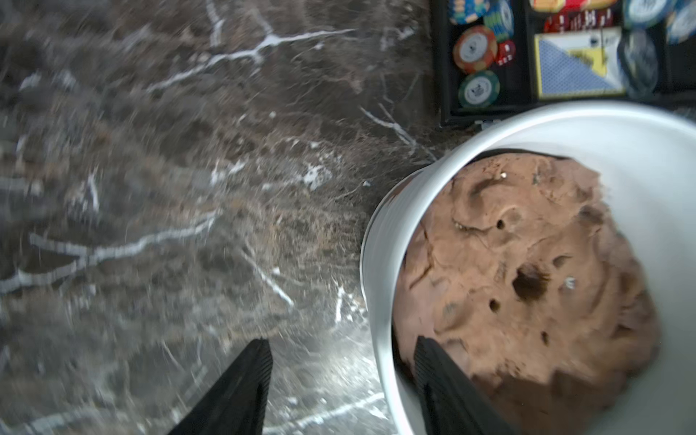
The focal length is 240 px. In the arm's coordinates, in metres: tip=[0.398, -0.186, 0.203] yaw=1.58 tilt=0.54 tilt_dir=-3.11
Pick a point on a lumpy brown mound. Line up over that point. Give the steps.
Lumpy brown mound: pixel (520, 284)
Where the gripper would land: (344, 269)
Error right in the image ~ 0.118 m
Error up in the image ~ 0.009 m (as if seen from straight overhead; perspective puts the point's pixel below the landing spot)
Image right, in the arm's axes = (cos(yaw), sin(yaw)) = (cos(1.58), sin(1.58)) = (-0.009, 1.000)
Image up, in the arm's axes = (-sin(yaw), cos(yaw)) = (-1.000, -0.009)
Move = error right * image right + error up * image up = 0.118 * (-0.009, 1.000) + 0.009 * (-1.000, -0.009) = (-0.010, 0.118) m
New position = tip + move = (0.398, -0.186) + (-0.010, 0.118) = (0.388, -0.068) m
Distance to move = sqrt((-0.010)**2 + 0.118**2) = 0.118 m
Lined up before moving (within 0.02 m)? 0.118 >= 0.02, so no
